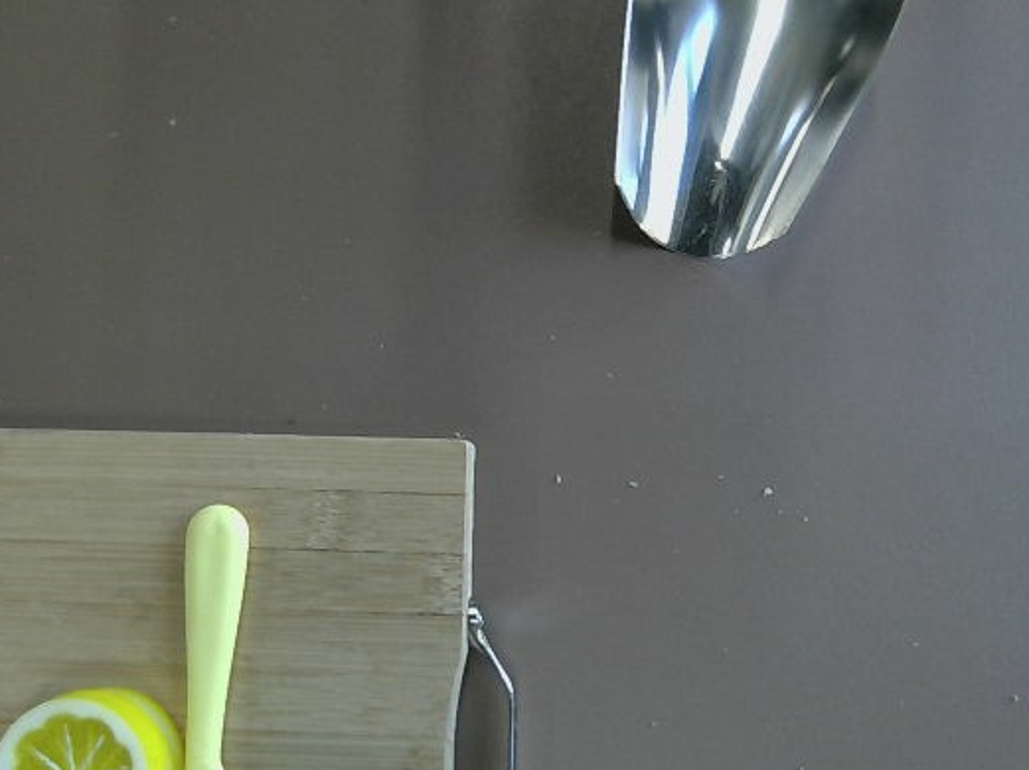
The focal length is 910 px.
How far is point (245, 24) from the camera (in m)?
0.366
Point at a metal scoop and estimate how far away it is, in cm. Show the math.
Position in the image: (753, 89)
Opposite edges: (618, 93), (854, 108)
Apparent size = √((854 − 618)² + (108 − 93)²) = 236 px
Physical size ≈ 8.6 cm
Distance = focal length × physical size / apparent size = 910 × 8.6 / 236 = 33.2 cm
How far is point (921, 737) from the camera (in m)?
0.349
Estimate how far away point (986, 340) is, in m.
0.355
